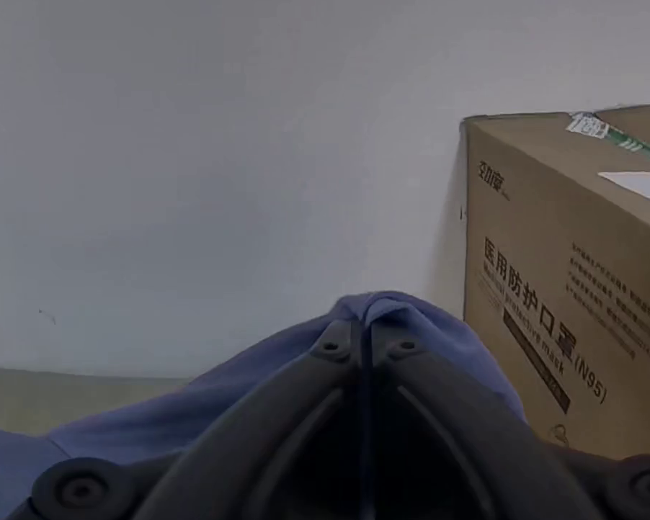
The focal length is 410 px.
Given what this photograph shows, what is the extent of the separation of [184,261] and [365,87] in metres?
0.469

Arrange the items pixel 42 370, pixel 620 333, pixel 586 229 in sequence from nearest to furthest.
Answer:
pixel 620 333 → pixel 586 229 → pixel 42 370

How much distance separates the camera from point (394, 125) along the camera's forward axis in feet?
2.196

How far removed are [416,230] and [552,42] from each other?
1.477ft

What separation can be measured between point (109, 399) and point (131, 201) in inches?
18.13

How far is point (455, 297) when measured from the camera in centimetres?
86.2

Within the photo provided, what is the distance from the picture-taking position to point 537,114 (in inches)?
26.46

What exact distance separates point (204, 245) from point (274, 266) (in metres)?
0.140

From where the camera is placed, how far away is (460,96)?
0.648 m

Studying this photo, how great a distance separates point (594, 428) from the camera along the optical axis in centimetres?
39.3

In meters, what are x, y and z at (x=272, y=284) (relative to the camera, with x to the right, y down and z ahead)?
(-0.102, 0.051, 0.810)

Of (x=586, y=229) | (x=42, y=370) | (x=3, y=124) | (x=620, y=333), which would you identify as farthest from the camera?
(x=42, y=370)

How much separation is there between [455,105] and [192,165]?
0.480 meters

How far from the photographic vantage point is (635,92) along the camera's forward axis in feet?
2.154

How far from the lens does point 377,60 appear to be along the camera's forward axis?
611 millimetres

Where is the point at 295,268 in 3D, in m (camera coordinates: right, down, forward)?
(-0.056, 0.017, 0.796)

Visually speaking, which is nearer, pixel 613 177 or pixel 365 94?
pixel 613 177

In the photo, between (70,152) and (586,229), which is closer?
(586,229)

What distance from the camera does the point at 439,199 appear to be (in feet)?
2.446

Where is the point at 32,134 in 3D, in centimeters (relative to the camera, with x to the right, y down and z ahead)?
(-56.5, -19.9, 63.1)

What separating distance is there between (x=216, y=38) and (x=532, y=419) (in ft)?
2.566

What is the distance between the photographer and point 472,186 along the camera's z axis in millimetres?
691

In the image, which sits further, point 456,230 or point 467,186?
point 456,230
